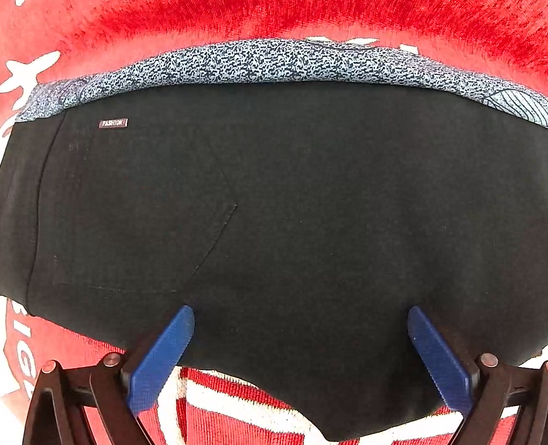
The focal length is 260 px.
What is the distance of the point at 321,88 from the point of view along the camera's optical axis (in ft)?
0.427

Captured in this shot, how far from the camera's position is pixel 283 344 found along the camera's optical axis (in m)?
0.112

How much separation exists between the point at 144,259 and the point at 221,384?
8.0 cm

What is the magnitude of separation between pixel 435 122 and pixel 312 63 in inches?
3.02

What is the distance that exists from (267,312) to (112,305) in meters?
0.096

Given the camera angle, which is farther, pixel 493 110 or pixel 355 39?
pixel 355 39

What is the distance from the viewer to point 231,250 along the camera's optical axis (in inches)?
4.89

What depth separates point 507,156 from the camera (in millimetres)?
106

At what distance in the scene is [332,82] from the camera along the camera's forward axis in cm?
13.0

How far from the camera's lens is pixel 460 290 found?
100mm

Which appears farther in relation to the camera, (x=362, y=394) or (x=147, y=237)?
(x=147, y=237)

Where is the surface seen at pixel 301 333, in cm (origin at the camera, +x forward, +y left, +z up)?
(11.1, -1.2, -5.1)

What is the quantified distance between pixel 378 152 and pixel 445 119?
51 millimetres

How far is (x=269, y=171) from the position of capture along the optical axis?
0.418 feet

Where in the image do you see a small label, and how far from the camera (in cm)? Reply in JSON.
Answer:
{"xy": [112, 124], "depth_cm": 15.1}

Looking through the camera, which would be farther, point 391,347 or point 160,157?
point 160,157

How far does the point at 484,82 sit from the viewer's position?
4.16 inches

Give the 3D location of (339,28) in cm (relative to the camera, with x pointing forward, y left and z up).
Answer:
(15.0, -4.6, 14.8)
